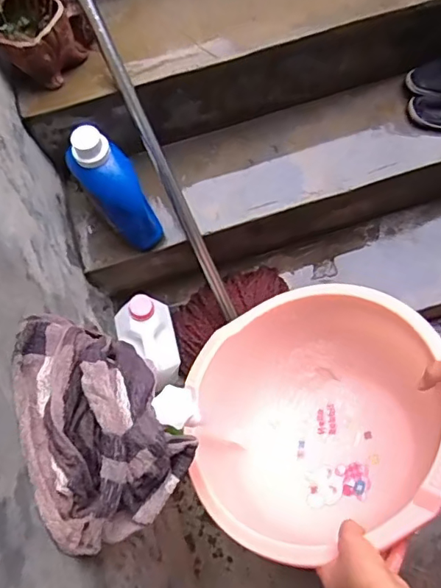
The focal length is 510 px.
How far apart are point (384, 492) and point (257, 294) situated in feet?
1.722

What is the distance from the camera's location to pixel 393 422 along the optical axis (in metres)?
0.730

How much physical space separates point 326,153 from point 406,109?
0.669ft

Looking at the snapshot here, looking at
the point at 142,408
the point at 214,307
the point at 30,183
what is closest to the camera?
the point at 142,408

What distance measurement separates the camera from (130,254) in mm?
1036

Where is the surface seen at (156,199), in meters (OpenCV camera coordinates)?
(-0.151, -0.226, 1.197)

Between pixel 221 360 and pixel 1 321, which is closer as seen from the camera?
pixel 1 321

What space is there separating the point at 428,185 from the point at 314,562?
88.3 cm

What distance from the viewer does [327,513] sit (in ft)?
2.342

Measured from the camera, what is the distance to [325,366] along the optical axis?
816mm

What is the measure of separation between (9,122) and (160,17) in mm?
370

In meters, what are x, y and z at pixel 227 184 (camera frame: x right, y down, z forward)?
(0.014, -0.239, 1.086)

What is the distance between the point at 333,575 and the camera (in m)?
0.513

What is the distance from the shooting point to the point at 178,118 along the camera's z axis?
3.382 ft

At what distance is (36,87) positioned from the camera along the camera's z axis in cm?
92.5

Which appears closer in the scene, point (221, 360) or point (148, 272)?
point (221, 360)

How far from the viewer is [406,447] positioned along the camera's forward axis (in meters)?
0.704

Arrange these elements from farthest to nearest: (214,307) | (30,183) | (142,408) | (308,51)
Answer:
(214,307) > (308,51) > (30,183) > (142,408)

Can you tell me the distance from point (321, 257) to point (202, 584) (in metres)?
0.781

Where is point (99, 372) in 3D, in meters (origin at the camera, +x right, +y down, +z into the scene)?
(-0.126, 0.080, 0.549)

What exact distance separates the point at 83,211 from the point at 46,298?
0.360 metres

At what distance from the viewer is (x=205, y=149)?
3.614ft

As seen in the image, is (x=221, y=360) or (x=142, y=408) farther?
(x=221, y=360)
